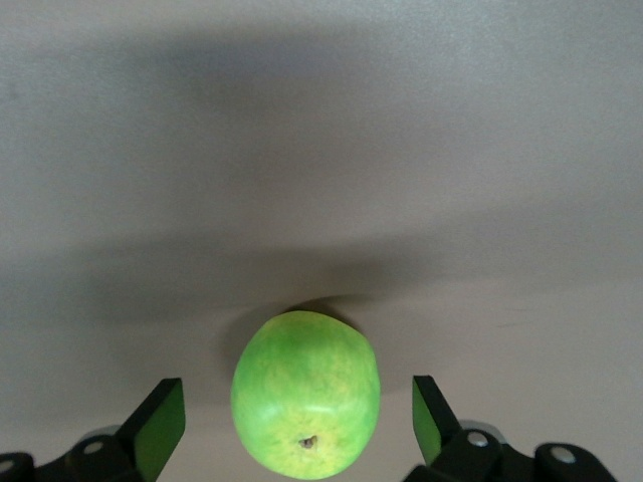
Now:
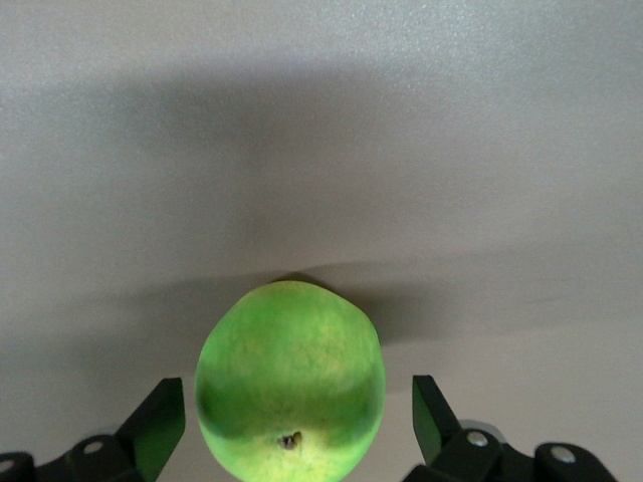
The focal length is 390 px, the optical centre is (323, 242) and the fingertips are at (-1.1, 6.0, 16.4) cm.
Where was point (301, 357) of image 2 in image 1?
[318, 381]
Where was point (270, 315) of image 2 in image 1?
[293, 346]
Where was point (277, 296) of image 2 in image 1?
[297, 328]
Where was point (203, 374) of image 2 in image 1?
[241, 390]
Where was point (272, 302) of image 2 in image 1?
[293, 334]
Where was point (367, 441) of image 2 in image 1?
[366, 440]
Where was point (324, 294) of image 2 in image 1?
[333, 325]
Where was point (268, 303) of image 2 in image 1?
[290, 335]
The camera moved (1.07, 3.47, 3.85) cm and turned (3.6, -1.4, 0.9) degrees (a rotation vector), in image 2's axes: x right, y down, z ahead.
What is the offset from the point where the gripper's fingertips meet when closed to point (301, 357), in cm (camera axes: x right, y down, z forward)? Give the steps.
In image 1: (318, 381)
Lens distortion: small
With the camera's turn undone = (318, 381) rotated by (-3.6, 1.4, -0.9) degrees = (330, 409)
Parallax in y = 409 - 357 = 52 px
Pixels from centre = 409 - 242 = 167 px
Depth = (focal length × move down - pixels from centre × move ahead) / parallax = (390 × 3.47 - 167 × 3.85) / 52 = (1353.3 - 642.95) / 52 = 710.35 / 52 = 13.7 cm
Right of the camera = (x - centre x) × depth / focal length = (301 - 323) × 13.7 / 390 = -0.8 cm
Down from the camera = (y - centre y) × depth / focal length = (357 - 242) × 13.7 / 390 = 4.0 cm
Offset = (right, down, depth) - fingertips = (-0.8, 4.0, 13.7) - (-1.1, 6.0, 16.4) = (0.3, -2.0, -2.7) cm
Would the fingertips close on that exact spot? no
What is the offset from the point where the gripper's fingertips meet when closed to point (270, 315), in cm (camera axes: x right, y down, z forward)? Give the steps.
In image 1: (293, 346)
Lens distortion: small
With the camera's turn undone = (293, 346) rotated by (-3.6, 1.4, -0.9) degrees = (304, 373)
Parallax in y = 373 - 315 = 58 px
Pixels from centre = 373 - 242 = 131 px
Depth = (focal length × move down - pixels from centre × move ahead) / parallax = (390 × 3.47 - 131 × 3.85) / 58 = (1353.3 - 504.35) / 58 = 848.95 / 58 = 14.6 cm
Right of the camera = (x - centre x) × depth / focal length = (270 - 323) × 14.6 / 390 = -2.0 cm
Down from the camera = (y - centre y) × depth / focal length = (315 - 242) × 14.6 / 390 = 2.7 cm
Offset = (right, down, depth) - fingertips = (-2.0, 2.7, 14.6) - (-1.1, 6.0, 16.4) = (-0.9, -3.3, -1.8) cm
Would the fingertips close on that exact spot? no
